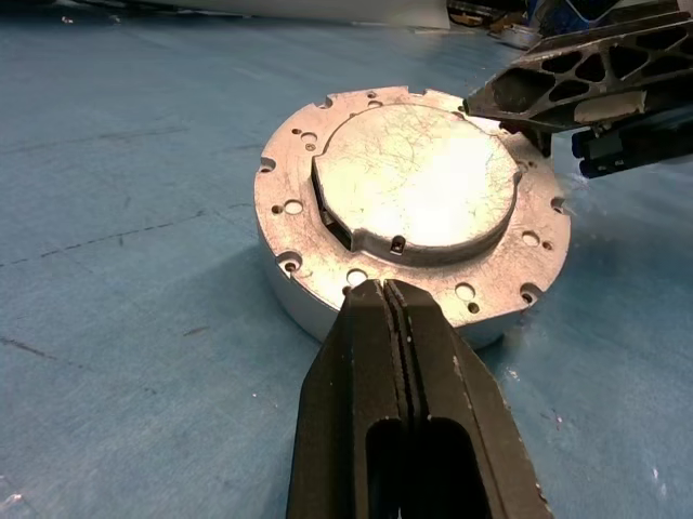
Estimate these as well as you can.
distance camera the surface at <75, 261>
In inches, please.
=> The camera is 5.3 in from the surface at <75, 261>.
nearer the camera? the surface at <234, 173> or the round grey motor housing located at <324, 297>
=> The round grey motor housing located at <324, 297>.
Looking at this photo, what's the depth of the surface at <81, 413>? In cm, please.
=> I'd say 9.6 cm.
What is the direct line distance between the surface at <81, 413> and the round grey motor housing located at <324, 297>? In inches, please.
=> That's roughly 2.4 in.
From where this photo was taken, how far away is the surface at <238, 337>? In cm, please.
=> About 12.3 cm from the camera.
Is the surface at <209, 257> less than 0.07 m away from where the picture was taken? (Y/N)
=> N
